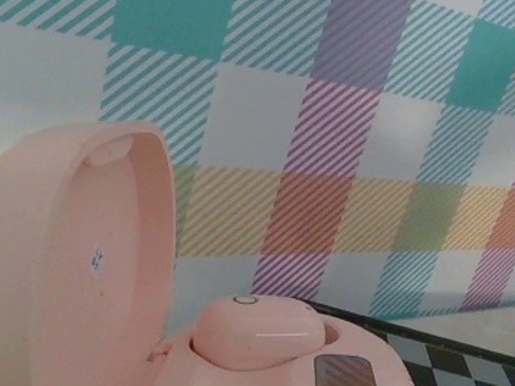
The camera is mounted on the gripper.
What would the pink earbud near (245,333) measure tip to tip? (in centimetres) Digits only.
2.0
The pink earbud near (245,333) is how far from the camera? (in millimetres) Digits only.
85
